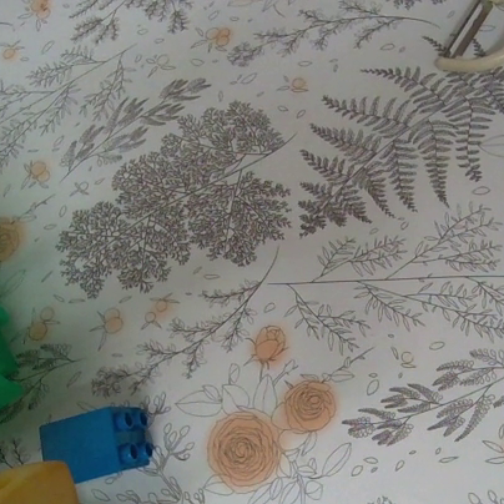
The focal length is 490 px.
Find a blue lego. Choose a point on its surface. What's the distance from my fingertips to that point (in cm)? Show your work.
Where the fingertips would meet: pixel (318, 484), depth: about 9.3 cm
Blue lego: pixel (101, 442), depth: about 23.2 cm
Forward = object depth - fingertip depth = 23.2 - 9.3 = 13.9 cm
Right of the fingertips: about -10.2 cm
Down from the fingertips: about 3.3 cm
Straight-line distance = sqrt(forward^2 + right^2 + down^2) = sqrt(13.9^2 + (-10.2)^2 + 3.3^2) = 17.6 cm
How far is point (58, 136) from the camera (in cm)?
31.6
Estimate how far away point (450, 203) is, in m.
0.270
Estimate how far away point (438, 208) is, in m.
0.270
